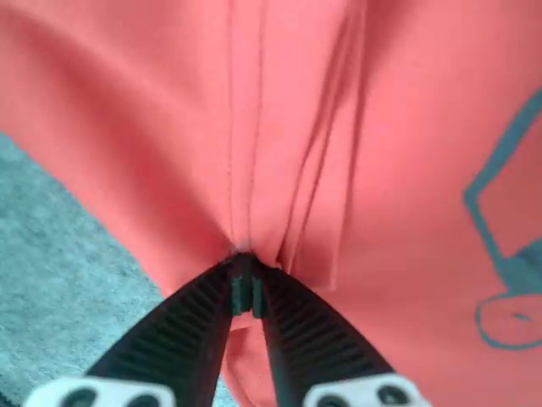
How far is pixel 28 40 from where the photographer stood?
0.288ft

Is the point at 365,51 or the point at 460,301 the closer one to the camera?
the point at 365,51

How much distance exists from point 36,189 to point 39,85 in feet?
0.128

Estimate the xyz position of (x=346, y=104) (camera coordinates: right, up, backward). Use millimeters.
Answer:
(16, 23, -89)

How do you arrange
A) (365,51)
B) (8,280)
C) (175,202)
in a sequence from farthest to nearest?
(8,280) → (175,202) → (365,51)

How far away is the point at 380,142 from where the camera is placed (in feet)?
0.307

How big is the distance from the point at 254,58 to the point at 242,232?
0.052 metres

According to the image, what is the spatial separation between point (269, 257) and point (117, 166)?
0.052m

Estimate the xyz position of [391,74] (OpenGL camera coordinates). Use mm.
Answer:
(25, 28, -84)

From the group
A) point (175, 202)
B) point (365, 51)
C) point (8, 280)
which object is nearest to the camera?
point (365, 51)

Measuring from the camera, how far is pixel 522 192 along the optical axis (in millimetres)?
96

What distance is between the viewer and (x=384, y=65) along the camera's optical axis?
8.3 centimetres

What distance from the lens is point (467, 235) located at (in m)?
0.106

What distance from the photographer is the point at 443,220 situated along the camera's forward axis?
104 mm

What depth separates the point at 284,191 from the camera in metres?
0.105

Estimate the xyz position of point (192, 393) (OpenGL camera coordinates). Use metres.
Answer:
(-0.017, -0.038, -0.076)

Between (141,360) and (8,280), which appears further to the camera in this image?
(8,280)

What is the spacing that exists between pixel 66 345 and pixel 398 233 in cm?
15.9

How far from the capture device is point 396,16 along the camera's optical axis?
0.251 ft

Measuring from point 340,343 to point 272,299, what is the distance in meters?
0.024

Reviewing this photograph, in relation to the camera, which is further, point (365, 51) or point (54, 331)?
point (54, 331)

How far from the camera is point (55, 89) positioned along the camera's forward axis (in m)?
0.095

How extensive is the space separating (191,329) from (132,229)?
0.043 meters
